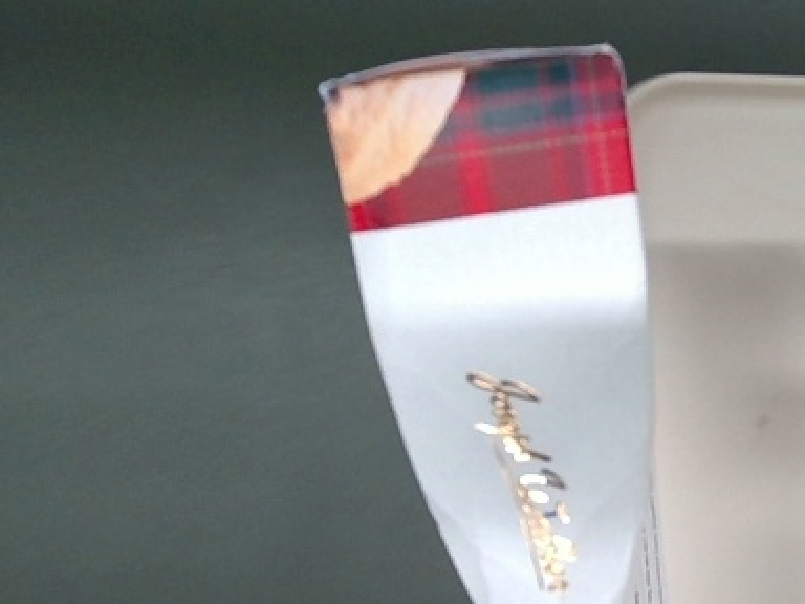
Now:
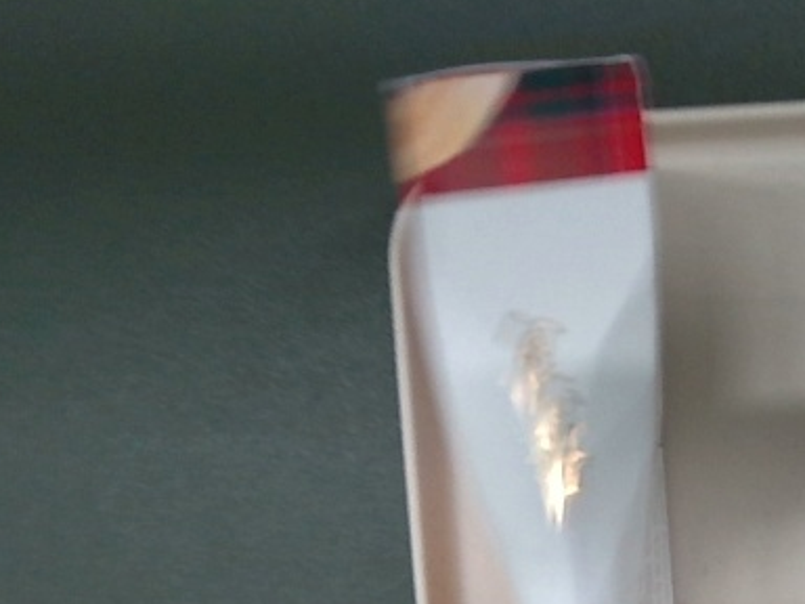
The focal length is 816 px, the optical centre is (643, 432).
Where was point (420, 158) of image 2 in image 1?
moved
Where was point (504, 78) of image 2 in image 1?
moved
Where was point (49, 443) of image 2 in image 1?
[321, 276]
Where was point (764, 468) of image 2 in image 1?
out of view
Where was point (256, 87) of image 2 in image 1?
[490, 28]
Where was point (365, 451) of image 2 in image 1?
hidden
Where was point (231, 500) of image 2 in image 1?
hidden
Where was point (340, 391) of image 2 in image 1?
hidden
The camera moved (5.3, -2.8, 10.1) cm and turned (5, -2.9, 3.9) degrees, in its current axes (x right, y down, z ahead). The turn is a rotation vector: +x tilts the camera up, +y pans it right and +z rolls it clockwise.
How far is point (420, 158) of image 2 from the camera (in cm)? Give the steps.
Match in image 1: it moved, so can't triangulate
Depth by eye ≈ 12.4 cm
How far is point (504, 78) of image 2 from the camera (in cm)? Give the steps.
Match in image 1: it moved, so can't triangulate
Depth by eye ≈ 12.3 cm
